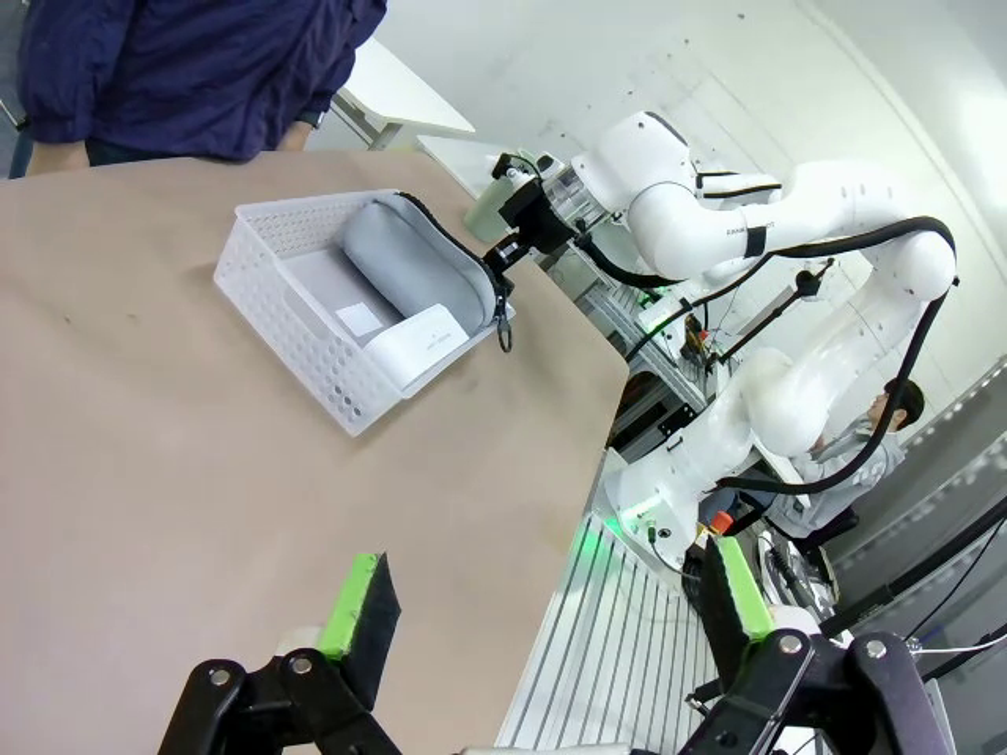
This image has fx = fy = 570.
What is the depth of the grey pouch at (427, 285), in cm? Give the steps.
Actual span: about 9.9 cm
Opposite edges: (401, 313), (464, 249)
Span in the image = sqrt((464 - 401)^2 + (313 - 249)^2) = 90 px
Depth = focal length * actual span / span in the image = 570 * 9.9 / 90 = 62.7 cm
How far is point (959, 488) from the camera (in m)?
2.416
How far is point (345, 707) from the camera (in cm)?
8.0
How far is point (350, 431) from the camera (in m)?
0.469
